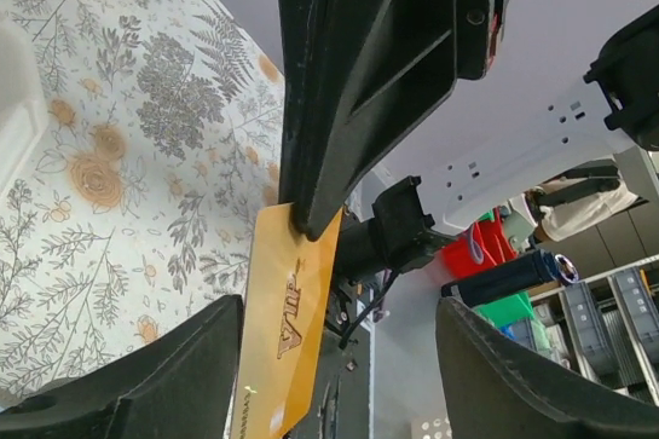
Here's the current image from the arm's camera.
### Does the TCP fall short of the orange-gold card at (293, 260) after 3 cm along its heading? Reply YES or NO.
NO.

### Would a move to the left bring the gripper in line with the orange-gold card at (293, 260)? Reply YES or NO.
YES.

